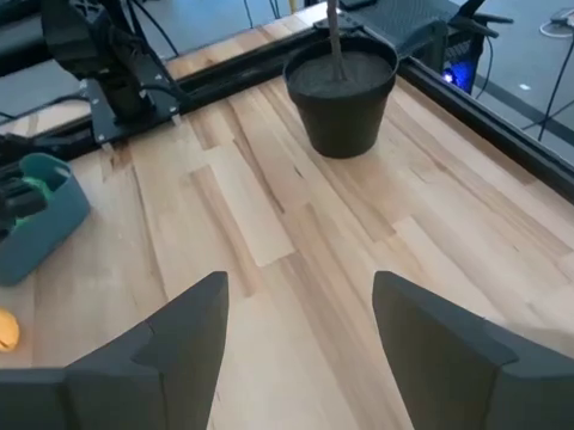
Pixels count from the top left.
depth diff pixel (59, 253) - pixel (316, 299) - 8.6 centimetres
depth diff pixel (274, 24) - pixel (90, 114) - 12.6 centimetres
depth diff pixel (365, 71) - pixel (521, 352) - 35.9 centimetres
measured depth of pixel (175, 32) - 271.9 centimetres
straight-line distance pixel (59, 253) to pixel (274, 24) - 54.0 centimetres
